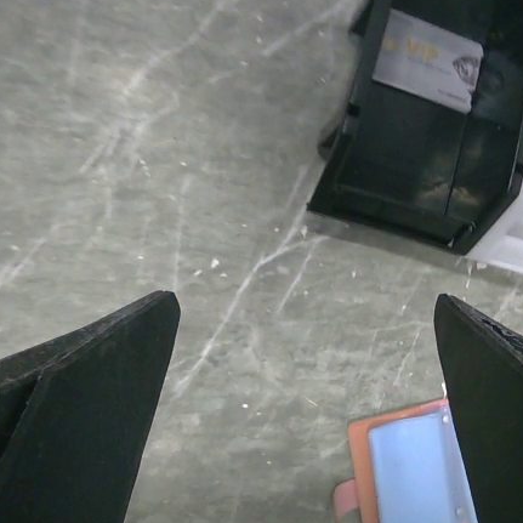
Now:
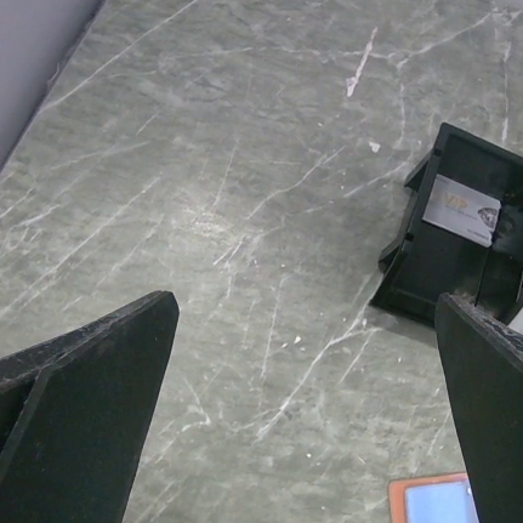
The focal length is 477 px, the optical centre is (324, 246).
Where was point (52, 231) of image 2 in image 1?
out of view
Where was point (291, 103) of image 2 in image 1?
out of view
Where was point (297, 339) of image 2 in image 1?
[215, 262]
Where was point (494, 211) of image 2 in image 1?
[474, 61]
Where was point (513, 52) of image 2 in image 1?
out of view
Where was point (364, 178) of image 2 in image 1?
[290, 25]
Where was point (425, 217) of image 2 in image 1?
[377, 77]
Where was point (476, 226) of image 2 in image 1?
[450, 84]
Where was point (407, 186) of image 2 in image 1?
[352, 32]
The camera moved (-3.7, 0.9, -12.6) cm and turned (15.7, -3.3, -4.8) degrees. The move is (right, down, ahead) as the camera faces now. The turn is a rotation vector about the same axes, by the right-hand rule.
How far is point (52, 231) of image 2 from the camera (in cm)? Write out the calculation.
Match in image 1: out of view, so can't triangulate
Estimated depth ~ 43.3 cm
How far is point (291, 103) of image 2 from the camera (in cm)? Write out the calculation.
Match in image 1: out of view, so can't triangulate
Estimated depth ~ 51.3 cm
